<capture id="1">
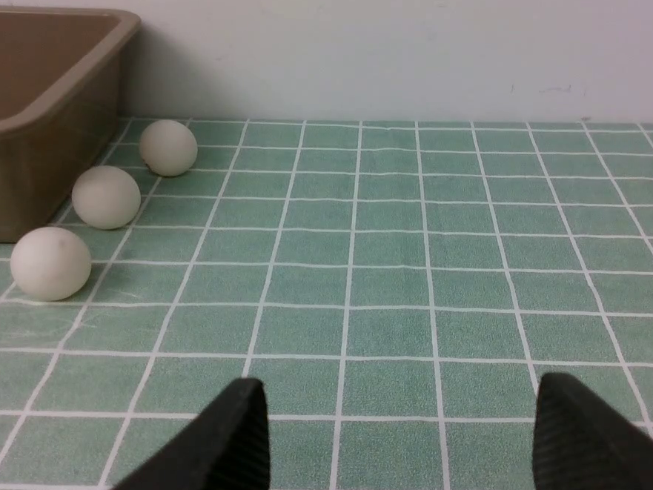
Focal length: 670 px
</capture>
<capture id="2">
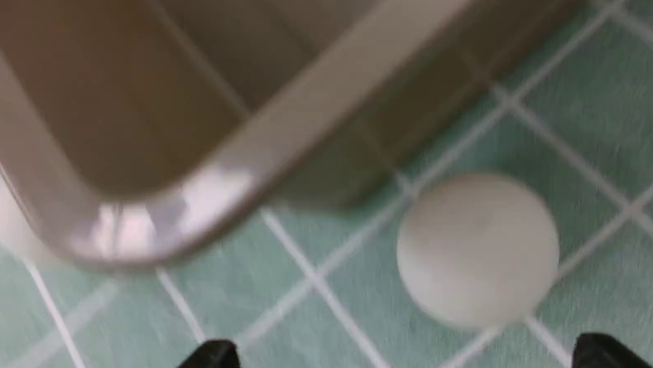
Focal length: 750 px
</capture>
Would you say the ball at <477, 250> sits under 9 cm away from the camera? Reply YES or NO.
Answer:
NO
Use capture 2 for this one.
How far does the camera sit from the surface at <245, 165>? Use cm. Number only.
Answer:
12.3
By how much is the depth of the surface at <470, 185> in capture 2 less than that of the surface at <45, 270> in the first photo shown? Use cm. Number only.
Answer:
17.8
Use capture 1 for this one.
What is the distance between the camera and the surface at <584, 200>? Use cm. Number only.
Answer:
47.2
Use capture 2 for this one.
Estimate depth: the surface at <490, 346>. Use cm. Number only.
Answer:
18.4
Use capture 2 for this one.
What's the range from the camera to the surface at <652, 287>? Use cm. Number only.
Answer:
17.5
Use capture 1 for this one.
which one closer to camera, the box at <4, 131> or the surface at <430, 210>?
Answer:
box at <4, 131>
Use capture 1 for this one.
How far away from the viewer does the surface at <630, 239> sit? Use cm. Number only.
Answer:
43.0
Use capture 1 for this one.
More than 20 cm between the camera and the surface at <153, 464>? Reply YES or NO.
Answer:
NO
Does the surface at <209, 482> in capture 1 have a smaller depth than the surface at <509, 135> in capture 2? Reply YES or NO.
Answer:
YES
